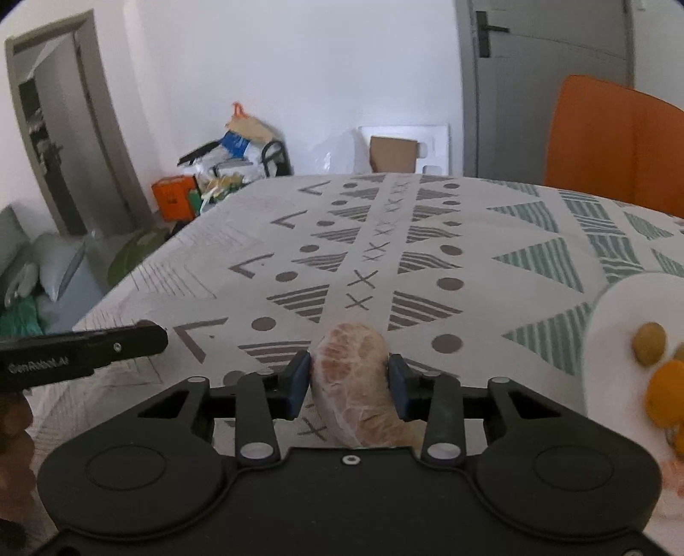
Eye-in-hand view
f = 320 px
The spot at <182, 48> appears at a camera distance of 142 centimetres.
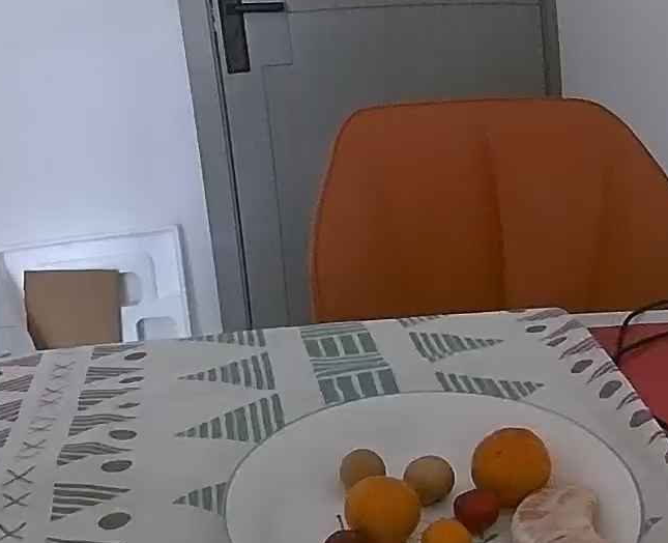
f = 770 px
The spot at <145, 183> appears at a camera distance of 179 centimetres.
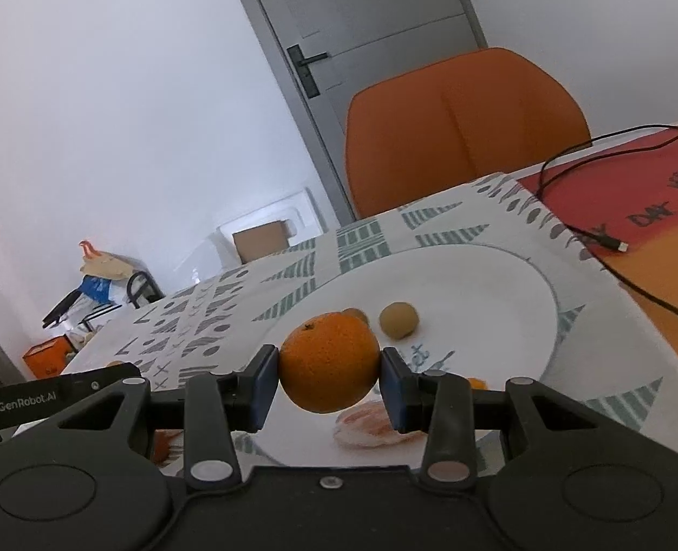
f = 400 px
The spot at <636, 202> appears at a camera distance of 31 centimetres.
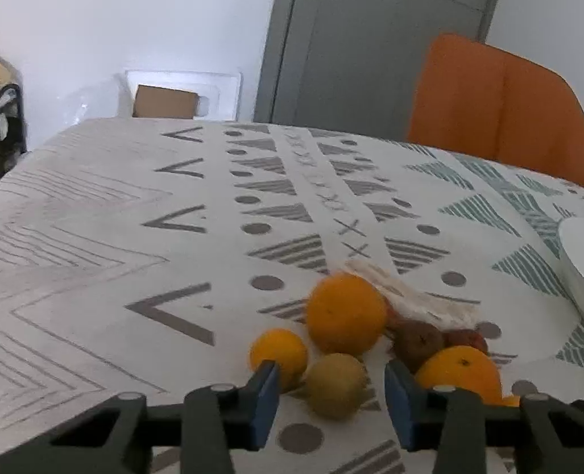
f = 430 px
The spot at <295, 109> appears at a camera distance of 164 centimetres.
